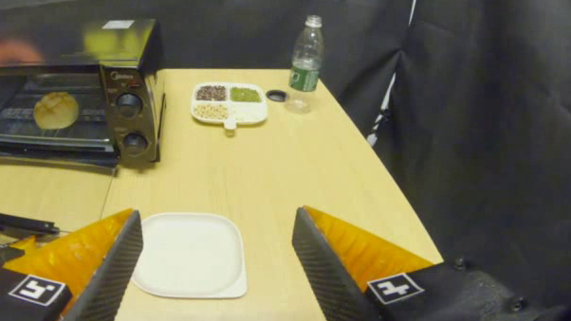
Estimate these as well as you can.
I'd like the distance from the camera to the point at (471, 107). Give it in mm.

765 millimeters

Between the point at (142, 62) and the point at (378, 130), how much farther out is the latter (mm)?

840 millimeters

Is it the point at (23, 188) or the point at (393, 80) that's closer to the camera?

The point at (23, 188)

Can you measure the point at (419, 1) to the point at (361, 136) (mm)?

661 millimeters

how far apart the point at (393, 80) and the point at (142, 62)
Give it in mm.

963 millimeters

How far away does the point at (419, 1) sit from the point where this was shot (mm)?

831 millimeters

Work out how far the point at (361, 136) is from the camera's viewpoint. Give it in mm.

600 millimeters

